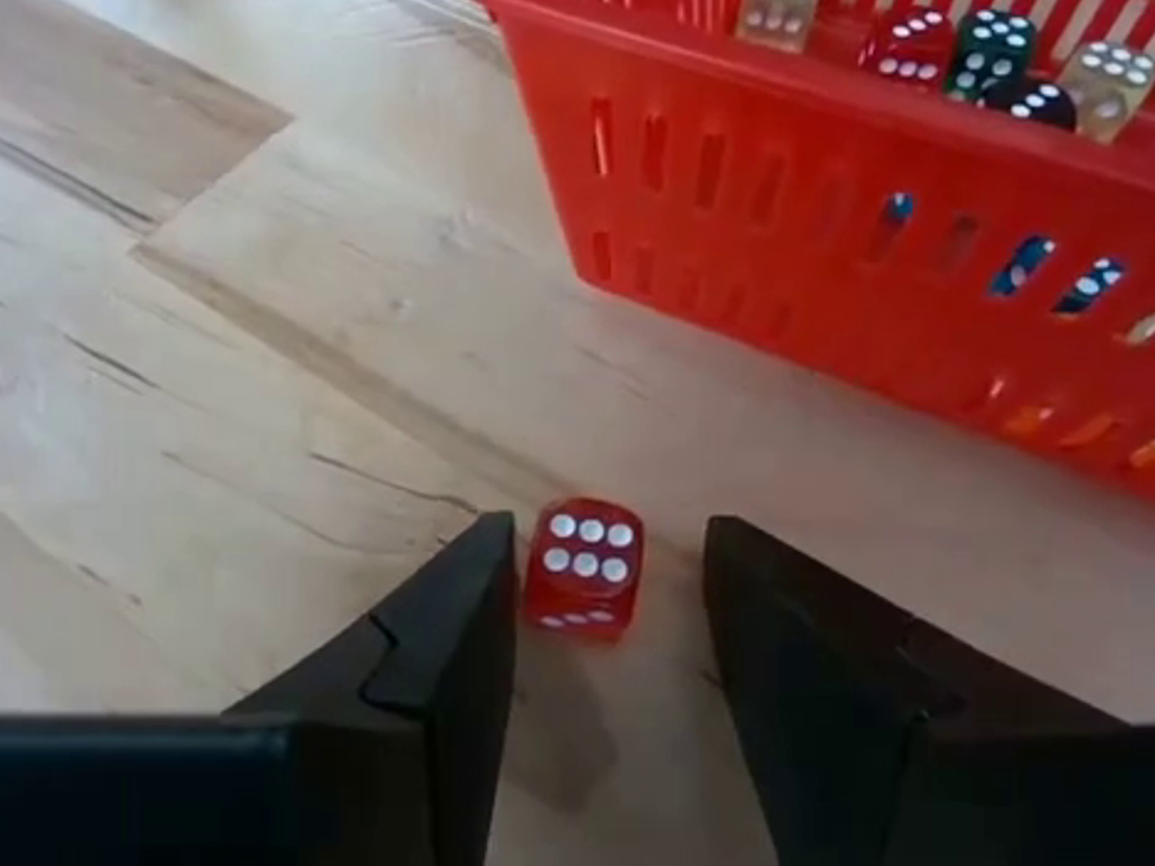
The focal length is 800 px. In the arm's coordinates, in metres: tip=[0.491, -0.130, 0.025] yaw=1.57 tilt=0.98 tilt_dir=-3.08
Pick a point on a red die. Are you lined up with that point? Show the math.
Red die: pixel (587, 570)
Spot straight below the gripper: (616, 566)
Gap right in the image ≈ -0.004 m
Gap up in the image ≈ -0.005 m
Image right, in the arm's axes = (cos(yaw), sin(yaw)) = (cos(1.57), sin(1.57)) = (0.001, 1.000)
Image up, in the arm's axes = (-sin(yaw), cos(yaw)) = (-1.000, 0.001)
Move = gap right × image right + gap up × image up = -0.004 × (0.001, 1.000) + (-0.005) × (-1.000, 0.001) = (0.005, -0.004) m
Target = tip + move = (0.491, -0.130) + (0.005, -0.004) = (0.496, -0.134) m
Distance to move = √(0.005² + (-0.004)²) = 0.006 m
Lined up (within 0.02 m)? 0.006 < 0.02, so yes
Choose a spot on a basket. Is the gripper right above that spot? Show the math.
Basket: pixel (785, 186)
Spot straight below the gripper: (616, 566)
Gap right in the image ≈ 0.021 m
Gap up in the image ≈ 0.027 m
Image right, in the arm's axes = (cos(yaw), sin(yaw)) = (cos(1.57), sin(1.57)) = (0.001, 1.000)
Image up, in the arm's axes = (-sin(yaw), cos(yaw)) = (-1.000, 0.001)
Move = gap right × image right + gap up × image up = 0.021 × (0.001, 1.000) + 0.027 × (-1.000, 0.001) = (-0.027, 0.021) m
Target = tip + move = (0.491, -0.130) + (-0.027, 0.021) = (0.464, -0.109) m
Distance to move = √((-0.027)² + 0.021²) = 0.034 m
Lined up (within 0.02 m)? 0.034 ≥ 0.02, so no
